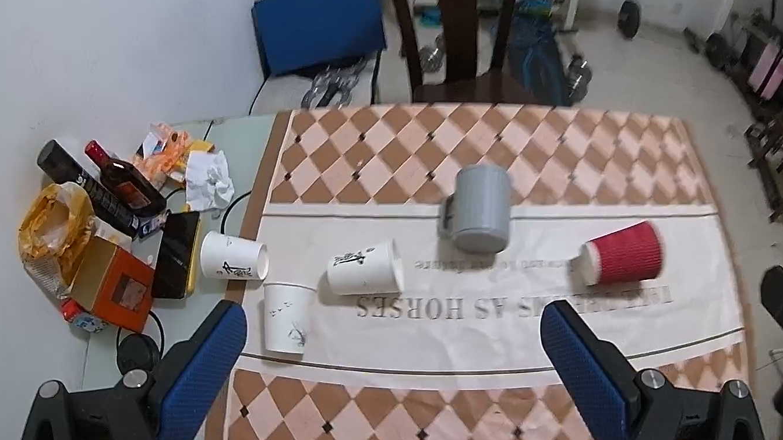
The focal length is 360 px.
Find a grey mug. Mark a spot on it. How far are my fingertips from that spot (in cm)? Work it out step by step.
Where the fingertips would meet: at (390, 291), depth ≈ 13.1 cm
Grey mug: at (479, 207), depth ≈ 47.3 cm
Forward = object depth − fingertip depth = 47.3 − 13.1 = 34.2 cm
Right of the fingertips ≈ 11.9 cm
Down from the fingertips ≈ -2.2 cm
Distance = √(forward² + right² + down²) = √(34.2² + 11.9² + (-2.2)²) = 36.3 cm
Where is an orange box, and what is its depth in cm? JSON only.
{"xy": [111, 289], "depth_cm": 41.9}
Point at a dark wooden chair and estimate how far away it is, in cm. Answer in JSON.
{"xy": [455, 7], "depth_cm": 100.2}
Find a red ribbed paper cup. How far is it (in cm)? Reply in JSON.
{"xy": [624, 252], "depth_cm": 41.8}
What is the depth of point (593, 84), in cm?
175.7
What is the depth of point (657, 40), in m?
2.04
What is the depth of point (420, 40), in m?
2.05
